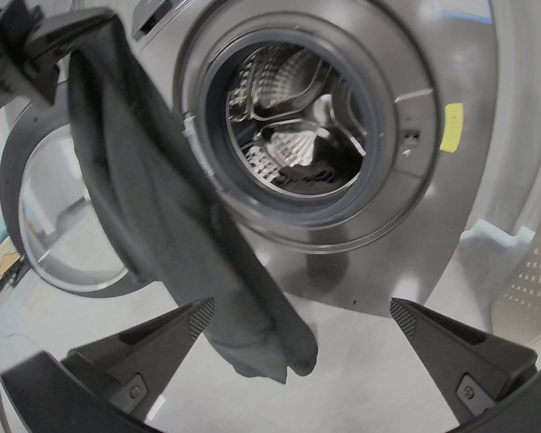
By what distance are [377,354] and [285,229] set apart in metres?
0.386

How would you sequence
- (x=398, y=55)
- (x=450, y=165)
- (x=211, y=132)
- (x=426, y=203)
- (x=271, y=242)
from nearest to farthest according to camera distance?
(x=398, y=55)
(x=450, y=165)
(x=426, y=203)
(x=211, y=132)
(x=271, y=242)

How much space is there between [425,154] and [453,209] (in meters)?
0.092

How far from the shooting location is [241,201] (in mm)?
405

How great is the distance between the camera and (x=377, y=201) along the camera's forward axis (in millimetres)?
242

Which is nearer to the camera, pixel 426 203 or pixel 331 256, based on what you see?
pixel 426 203

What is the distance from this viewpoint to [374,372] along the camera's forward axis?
324 mm

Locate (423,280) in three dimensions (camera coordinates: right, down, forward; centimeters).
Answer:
(28.0, 12.6, 27.5)

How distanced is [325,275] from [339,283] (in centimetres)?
4.1

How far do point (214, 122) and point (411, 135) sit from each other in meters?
0.337

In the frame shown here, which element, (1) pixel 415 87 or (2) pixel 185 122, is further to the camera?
(2) pixel 185 122

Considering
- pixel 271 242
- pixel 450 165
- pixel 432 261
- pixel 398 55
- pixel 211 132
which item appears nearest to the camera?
pixel 398 55

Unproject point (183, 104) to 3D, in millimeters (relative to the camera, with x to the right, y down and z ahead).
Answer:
(-181, -219, 329)

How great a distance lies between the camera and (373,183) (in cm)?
23.0

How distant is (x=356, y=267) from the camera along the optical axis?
341 mm

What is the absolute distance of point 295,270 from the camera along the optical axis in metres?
0.451

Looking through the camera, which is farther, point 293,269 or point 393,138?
point 293,269

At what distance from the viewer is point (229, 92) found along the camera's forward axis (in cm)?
32.3

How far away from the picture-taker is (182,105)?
0.331m

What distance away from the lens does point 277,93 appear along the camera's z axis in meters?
0.498

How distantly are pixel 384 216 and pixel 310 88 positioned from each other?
1.322 ft

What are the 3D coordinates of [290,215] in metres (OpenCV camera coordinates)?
(0.038, -0.002, 0.357)

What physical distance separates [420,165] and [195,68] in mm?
380
